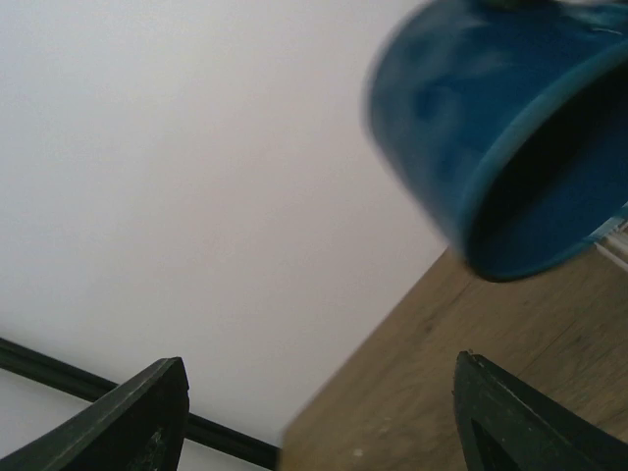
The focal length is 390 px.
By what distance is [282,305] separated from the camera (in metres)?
0.58

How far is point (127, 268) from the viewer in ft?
1.78

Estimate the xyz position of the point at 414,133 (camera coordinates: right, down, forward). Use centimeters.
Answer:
(3.1, -3.3, 12.1)

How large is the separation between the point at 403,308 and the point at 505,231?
426mm

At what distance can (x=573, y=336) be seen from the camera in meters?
0.31

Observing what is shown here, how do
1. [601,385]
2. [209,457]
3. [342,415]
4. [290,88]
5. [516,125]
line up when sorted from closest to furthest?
[516,125], [601,385], [290,88], [342,415], [209,457]

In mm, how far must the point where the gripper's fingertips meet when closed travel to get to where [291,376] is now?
585

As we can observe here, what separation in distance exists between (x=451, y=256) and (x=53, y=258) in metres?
0.55

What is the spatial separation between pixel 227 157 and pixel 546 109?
0.42 metres

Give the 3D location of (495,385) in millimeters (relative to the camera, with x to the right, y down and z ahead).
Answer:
(34, 28, 73)

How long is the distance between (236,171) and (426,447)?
37.6cm

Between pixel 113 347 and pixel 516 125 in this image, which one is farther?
pixel 113 347

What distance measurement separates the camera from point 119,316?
0.58 m

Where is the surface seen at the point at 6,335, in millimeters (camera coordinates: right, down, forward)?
(-486, 150, 593)

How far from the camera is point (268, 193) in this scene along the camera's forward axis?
1.627 feet

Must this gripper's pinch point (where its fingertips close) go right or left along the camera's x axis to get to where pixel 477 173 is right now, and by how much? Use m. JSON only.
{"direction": "right", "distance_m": 0.040}

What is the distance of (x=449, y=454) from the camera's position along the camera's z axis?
0.35 metres

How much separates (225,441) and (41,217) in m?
0.47

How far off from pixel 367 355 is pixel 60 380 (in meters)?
0.48

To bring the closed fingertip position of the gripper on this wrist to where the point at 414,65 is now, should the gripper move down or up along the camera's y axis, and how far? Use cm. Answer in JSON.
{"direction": "up", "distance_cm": 9.2}

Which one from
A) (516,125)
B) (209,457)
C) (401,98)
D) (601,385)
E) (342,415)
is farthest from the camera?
(209,457)

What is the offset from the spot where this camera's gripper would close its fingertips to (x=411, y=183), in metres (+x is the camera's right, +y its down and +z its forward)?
(0.032, -0.054, 0.037)

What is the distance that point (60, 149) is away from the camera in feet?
1.51

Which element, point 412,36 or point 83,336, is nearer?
point 412,36

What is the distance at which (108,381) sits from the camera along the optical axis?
636mm

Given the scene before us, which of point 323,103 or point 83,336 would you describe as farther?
point 83,336

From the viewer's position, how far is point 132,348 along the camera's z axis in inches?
24.06
